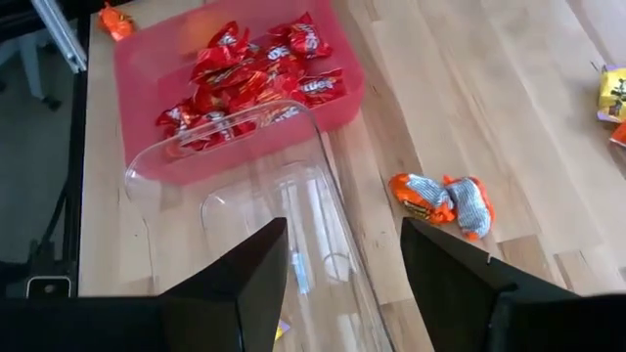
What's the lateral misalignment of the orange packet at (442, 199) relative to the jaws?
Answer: Right 10.8 cm.
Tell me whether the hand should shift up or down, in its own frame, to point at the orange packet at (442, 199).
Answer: Down.
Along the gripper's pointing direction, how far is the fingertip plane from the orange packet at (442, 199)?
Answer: 18.2 cm.
